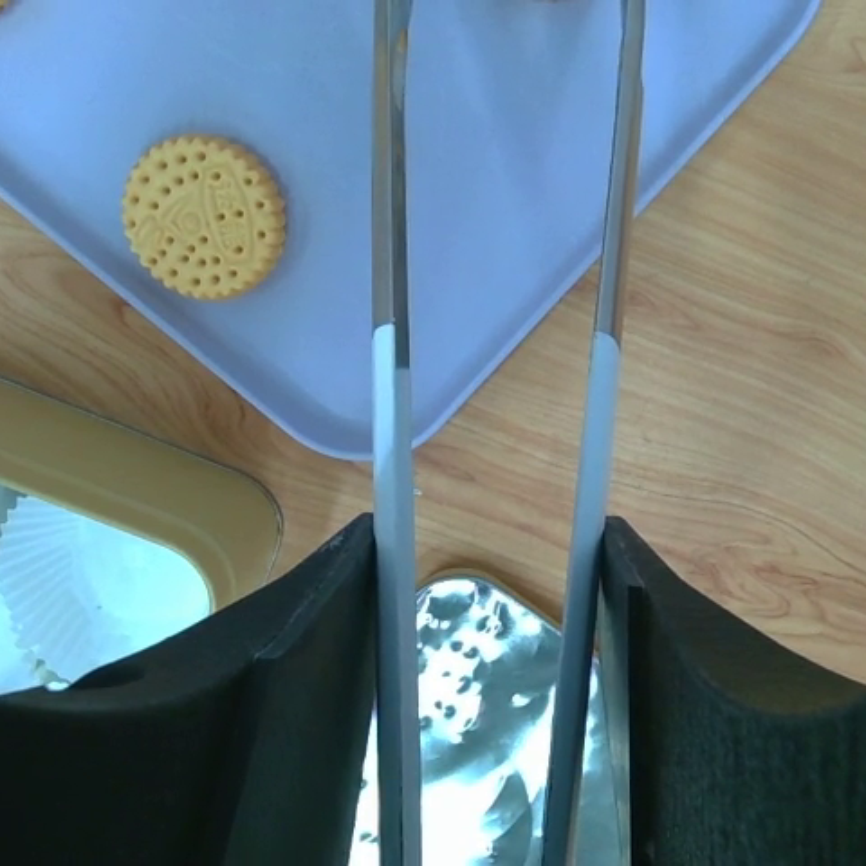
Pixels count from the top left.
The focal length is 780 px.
[request] Does the cookie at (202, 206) measure under 90 millimeters across? Answer in JSON.
[reply] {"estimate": true}
[request] in the image, relative to the cookie, is the tray at (49, 91) left or right? Answer in JSON.
[reply] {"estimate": "left"}
